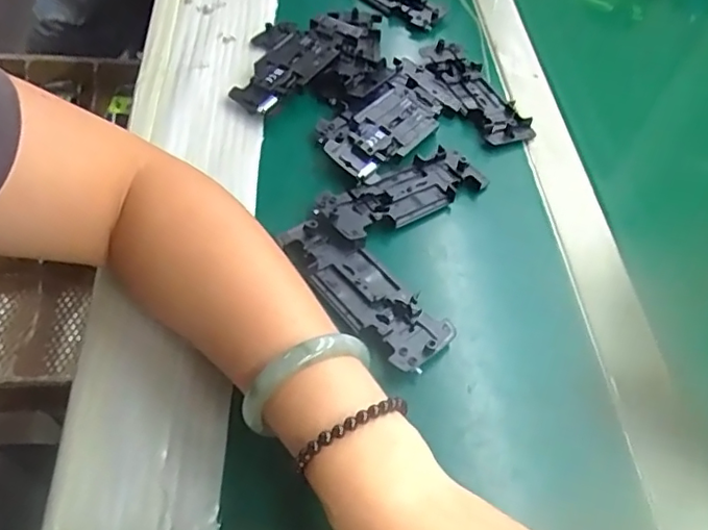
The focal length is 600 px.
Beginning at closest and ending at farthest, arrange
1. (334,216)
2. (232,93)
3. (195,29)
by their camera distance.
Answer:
(334,216), (232,93), (195,29)

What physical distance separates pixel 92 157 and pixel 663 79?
712mm

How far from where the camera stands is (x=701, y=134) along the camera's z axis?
76.1 cm

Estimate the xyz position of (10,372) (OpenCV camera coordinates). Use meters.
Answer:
(-0.295, 0.093, 0.538)

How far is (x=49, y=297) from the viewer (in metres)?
0.620

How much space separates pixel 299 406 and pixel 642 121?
0.744 m

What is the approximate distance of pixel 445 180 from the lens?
1.401 feet

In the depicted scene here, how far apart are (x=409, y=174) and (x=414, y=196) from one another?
0.067 ft

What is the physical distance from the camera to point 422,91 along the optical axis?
1.549 feet

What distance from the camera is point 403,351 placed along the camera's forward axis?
0.339 meters

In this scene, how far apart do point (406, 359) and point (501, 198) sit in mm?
157

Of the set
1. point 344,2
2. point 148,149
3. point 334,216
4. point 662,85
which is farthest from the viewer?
point 662,85

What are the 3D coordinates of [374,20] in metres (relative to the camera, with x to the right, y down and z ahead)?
(0.020, -0.223, 0.540)

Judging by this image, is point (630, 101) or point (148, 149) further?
point (630, 101)

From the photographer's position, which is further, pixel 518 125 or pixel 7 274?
pixel 7 274

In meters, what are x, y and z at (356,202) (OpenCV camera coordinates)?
(0.002, -0.043, 0.405)

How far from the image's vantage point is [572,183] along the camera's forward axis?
0.453 m

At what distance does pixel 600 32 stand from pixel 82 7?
31.08 inches

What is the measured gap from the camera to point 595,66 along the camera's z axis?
0.773m

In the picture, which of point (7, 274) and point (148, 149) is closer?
point (148, 149)

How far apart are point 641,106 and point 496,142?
458 mm

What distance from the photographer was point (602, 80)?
2.594ft

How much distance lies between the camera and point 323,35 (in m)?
0.497
